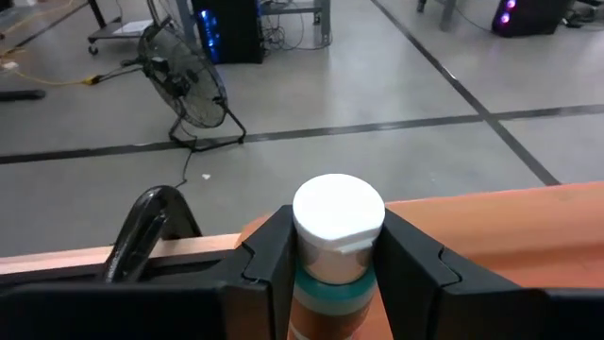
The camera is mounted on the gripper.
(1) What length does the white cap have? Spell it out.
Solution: Thirty-two millimetres.
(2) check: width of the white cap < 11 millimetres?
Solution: No.
